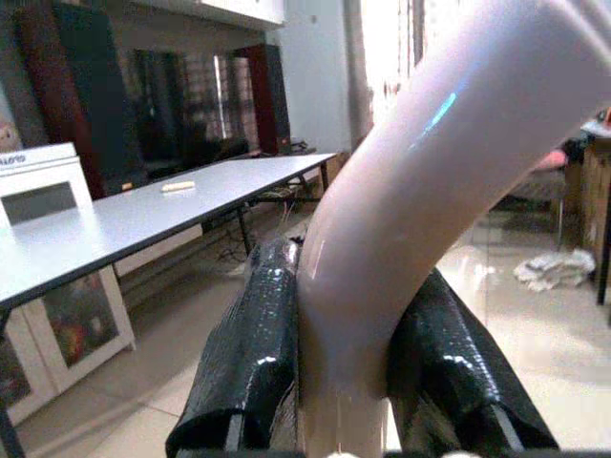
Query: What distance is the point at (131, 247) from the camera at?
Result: Approx. 32.2 inches.
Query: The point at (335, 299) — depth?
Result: Approx. 2.6 inches.
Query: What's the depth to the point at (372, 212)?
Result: Approx. 2.3 inches.
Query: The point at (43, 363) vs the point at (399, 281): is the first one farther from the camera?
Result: Yes.
